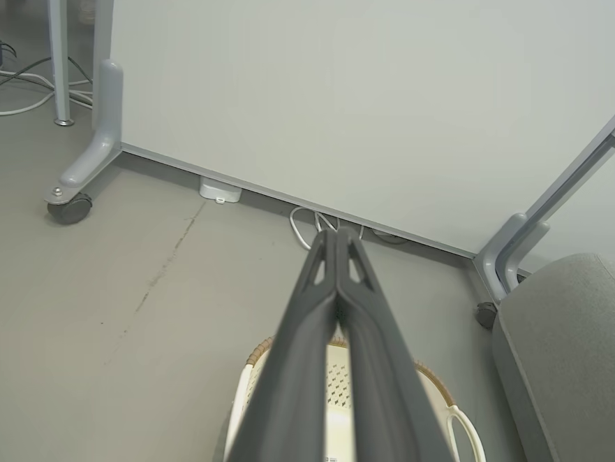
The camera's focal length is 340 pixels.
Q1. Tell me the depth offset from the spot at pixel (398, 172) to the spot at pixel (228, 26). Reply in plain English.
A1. Just about -6.5 inches.

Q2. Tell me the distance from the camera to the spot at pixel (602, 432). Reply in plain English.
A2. It's 16.3 inches away.

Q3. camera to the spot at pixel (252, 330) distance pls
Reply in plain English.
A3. Approximately 24.5 inches.

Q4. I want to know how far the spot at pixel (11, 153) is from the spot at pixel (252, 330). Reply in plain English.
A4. roughly 24.5 inches

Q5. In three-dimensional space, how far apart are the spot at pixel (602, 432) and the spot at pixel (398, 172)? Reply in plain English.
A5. They're about 22.1 inches apart.

